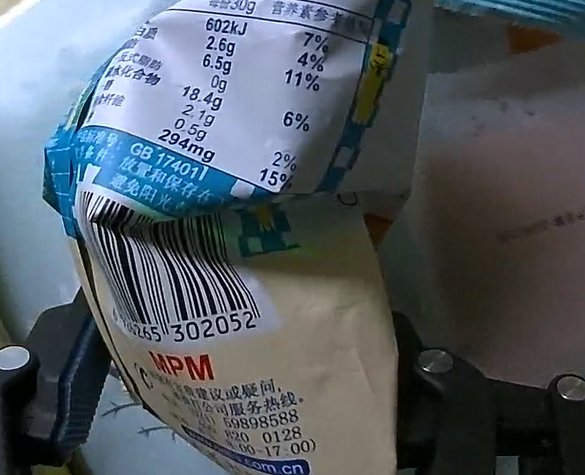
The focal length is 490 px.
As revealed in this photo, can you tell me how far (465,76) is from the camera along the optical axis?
0.392 ft

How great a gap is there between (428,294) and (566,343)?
1.62 inches

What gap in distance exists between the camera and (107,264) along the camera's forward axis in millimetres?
74

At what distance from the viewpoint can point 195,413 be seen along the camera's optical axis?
8.1 cm

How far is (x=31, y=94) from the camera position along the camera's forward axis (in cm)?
16.2

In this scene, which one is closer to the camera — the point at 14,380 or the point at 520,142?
the point at 14,380

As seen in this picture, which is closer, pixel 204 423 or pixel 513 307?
pixel 204 423

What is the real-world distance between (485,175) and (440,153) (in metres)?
0.01

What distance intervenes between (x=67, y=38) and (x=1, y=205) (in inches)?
2.81

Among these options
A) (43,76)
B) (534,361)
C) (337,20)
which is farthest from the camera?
(43,76)

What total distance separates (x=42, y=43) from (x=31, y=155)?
0.161ft

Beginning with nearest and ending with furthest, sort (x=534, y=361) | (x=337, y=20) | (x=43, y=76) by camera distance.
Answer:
(x=337, y=20) → (x=534, y=361) → (x=43, y=76)

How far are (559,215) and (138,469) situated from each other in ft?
0.49

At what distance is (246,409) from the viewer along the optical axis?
0.255ft

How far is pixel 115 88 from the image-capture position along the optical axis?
0.223 ft

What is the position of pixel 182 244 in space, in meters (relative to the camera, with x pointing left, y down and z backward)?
(0.016, 0.001, -0.072)

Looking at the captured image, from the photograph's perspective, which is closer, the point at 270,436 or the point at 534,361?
the point at 270,436

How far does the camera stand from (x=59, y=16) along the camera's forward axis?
6.73 inches

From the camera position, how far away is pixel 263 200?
66 millimetres

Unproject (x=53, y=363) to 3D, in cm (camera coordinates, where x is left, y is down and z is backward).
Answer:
(4.1, 2.4, -7.8)

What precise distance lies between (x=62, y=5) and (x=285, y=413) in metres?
0.19

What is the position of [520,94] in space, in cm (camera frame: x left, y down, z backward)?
(-6.2, -3.5, -11.5)

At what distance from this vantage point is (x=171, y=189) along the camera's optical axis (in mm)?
65
